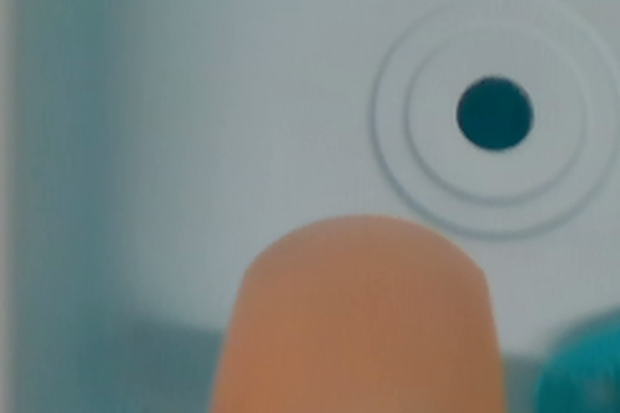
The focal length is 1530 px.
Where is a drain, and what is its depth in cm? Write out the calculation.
Location: (497, 117)
Opposite edges: (376, 138), (616, 90)
Apparent span = √((616 − 376)² + (138 − 90)²) = 245 px
Actual span ≈ 5.8 cm
Depth = focal length × actual span / apparent span = 1530 × 5.8 / 245 = 36.2 cm
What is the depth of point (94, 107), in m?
0.36
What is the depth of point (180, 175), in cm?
37.1
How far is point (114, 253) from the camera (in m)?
0.37
